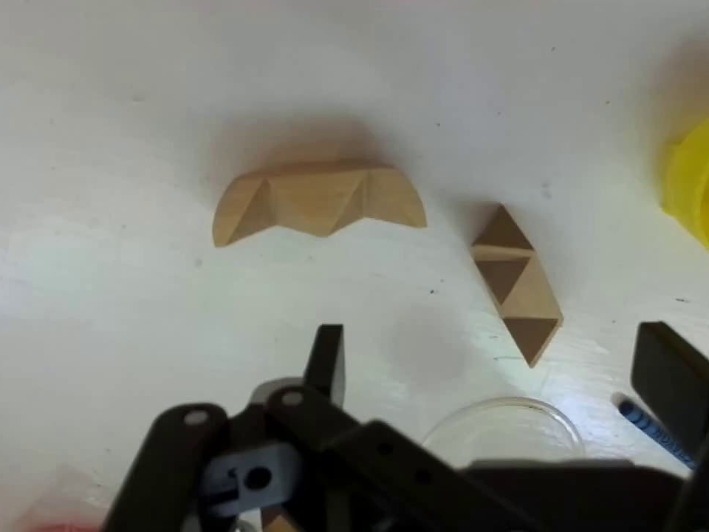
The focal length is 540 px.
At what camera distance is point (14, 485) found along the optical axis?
9.52 inches

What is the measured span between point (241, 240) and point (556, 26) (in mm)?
138

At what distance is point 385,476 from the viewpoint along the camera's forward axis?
8.5cm

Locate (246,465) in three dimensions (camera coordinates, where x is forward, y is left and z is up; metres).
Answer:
(0.114, 0.022, -0.041)

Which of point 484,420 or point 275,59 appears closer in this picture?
point 275,59

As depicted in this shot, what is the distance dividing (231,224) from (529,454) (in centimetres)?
18.2

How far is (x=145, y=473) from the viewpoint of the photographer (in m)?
0.095

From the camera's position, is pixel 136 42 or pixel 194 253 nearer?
pixel 136 42

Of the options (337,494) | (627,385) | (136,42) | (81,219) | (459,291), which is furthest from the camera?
(627,385)

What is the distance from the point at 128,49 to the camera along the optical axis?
7.14 inches

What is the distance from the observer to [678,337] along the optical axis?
136 millimetres

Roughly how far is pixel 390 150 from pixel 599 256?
101mm

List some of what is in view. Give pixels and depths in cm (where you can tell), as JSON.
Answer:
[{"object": "crown-shaped block", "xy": [317, 198], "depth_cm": 18.2}, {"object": "narrow block", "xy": [518, 284], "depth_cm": 19.7}, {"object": "clear glass", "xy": [505, 434]}]

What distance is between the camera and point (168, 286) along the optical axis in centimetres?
21.3

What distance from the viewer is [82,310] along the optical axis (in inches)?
8.42

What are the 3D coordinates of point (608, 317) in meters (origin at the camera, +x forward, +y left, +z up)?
(0.234, -0.113, -0.023)

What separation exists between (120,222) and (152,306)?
0.035 metres

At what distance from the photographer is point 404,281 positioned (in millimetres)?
220
